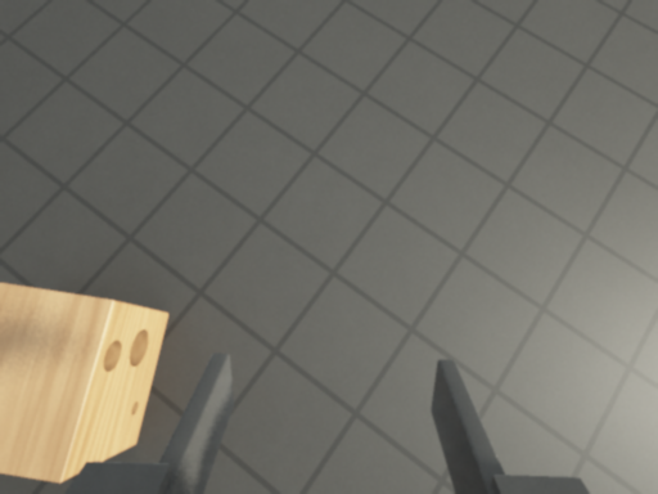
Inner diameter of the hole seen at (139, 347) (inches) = 0.8
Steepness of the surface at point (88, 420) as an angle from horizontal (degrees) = 90
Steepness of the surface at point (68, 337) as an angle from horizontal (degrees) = 0
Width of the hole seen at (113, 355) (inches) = 0.6
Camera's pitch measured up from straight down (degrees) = 15
